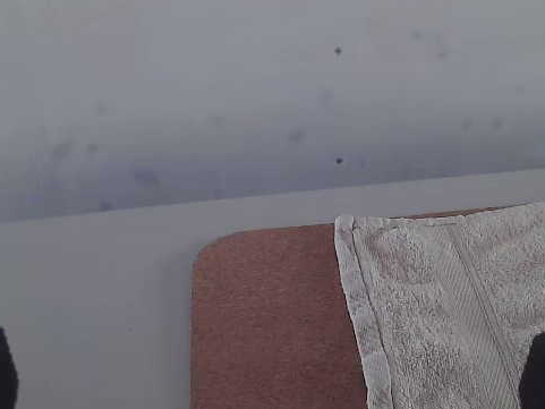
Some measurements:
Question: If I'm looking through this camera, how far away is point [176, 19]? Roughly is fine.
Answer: 679 millimetres

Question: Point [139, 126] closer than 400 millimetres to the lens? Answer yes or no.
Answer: No

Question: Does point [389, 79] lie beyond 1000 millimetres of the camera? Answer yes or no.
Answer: No

